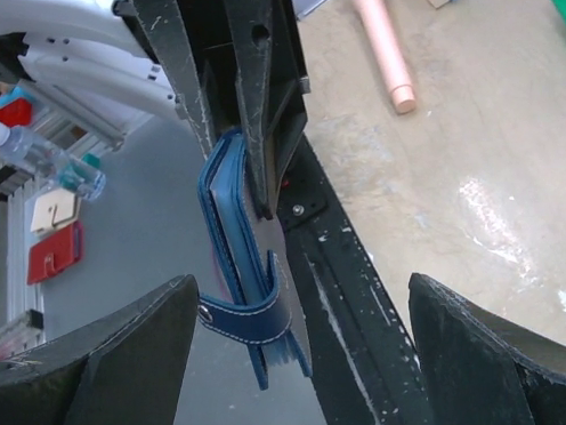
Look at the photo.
depth from camera for pixel <274, 384>
About 0.479 meters
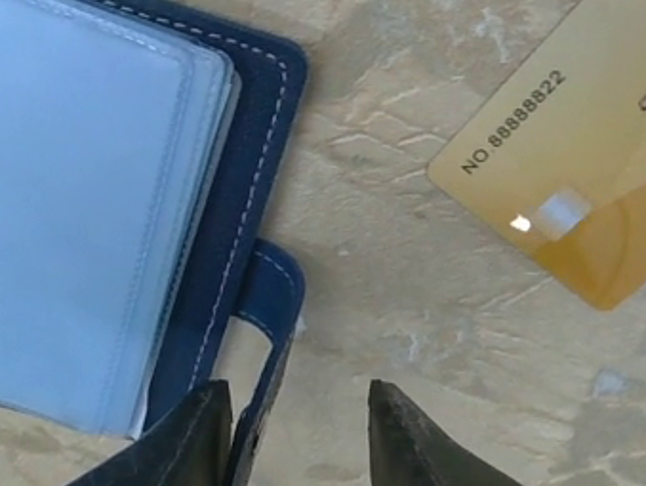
depth from camera for pixel <414, 361>
About 0.173 meters
